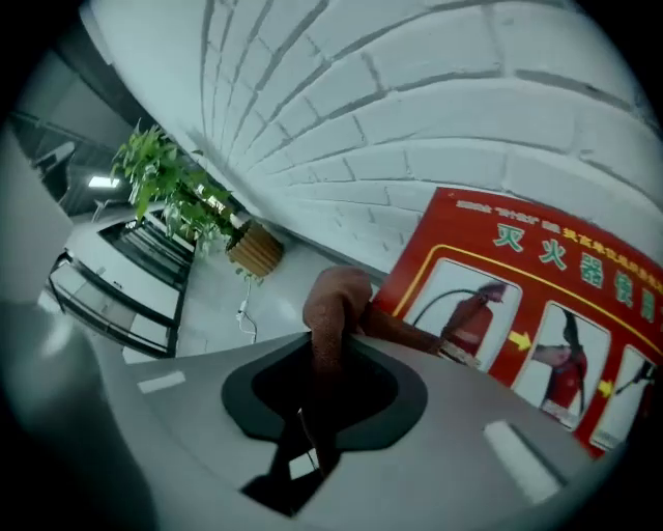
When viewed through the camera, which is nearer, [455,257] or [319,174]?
[455,257]

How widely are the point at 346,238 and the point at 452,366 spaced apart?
0.532 meters

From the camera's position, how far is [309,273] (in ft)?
3.308

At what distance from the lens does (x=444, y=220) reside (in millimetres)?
106

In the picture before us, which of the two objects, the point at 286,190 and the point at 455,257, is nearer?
the point at 455,257

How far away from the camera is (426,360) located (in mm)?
66

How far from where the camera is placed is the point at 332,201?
408mm

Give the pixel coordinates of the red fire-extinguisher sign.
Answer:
(538, 311)

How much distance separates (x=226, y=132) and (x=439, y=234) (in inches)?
27.69

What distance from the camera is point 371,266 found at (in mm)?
652

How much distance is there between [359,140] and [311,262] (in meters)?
0.896

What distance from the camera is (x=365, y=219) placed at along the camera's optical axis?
373 mm

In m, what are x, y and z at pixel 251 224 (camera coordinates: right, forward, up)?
(-0.647, 1.154, 0.300)

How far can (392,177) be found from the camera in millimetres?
217

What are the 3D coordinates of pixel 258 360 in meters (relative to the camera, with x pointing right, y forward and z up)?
(-0.036, 0.066, -0.048)

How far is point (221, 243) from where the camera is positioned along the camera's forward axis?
3.420 feet

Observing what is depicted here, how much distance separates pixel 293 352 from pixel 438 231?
0.425ft

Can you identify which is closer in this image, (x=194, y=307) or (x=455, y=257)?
(x=455, y=257)

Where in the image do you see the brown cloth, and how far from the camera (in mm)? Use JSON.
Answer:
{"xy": [339, 299], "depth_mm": 105}
